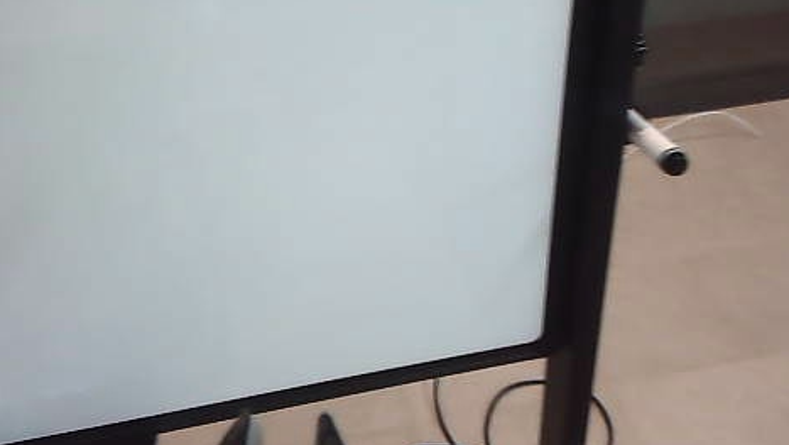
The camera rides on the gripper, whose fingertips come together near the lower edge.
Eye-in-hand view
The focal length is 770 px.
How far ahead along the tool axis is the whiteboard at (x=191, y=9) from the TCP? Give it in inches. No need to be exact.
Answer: 12 in.
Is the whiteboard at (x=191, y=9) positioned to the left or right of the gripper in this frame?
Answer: Left.
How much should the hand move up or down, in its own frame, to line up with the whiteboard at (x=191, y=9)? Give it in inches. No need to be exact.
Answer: 3 in down.
